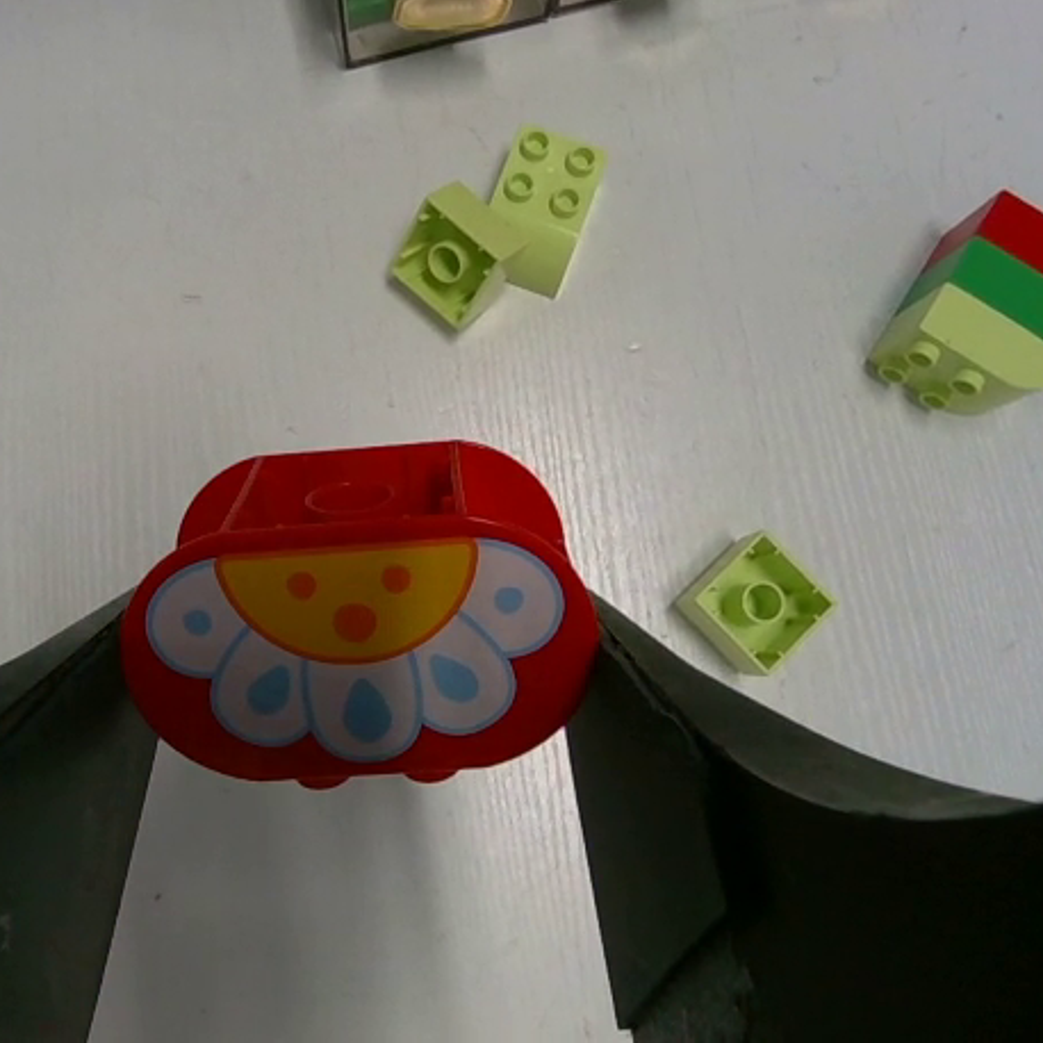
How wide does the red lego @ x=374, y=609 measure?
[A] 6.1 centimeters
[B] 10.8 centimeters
A
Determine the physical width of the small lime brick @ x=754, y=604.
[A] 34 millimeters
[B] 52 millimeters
A
